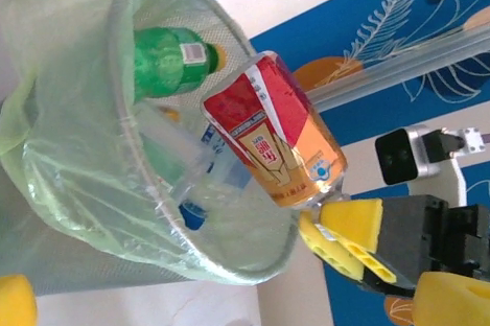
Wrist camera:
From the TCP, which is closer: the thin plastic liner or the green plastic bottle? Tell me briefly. The thin plastic liner is nearest.
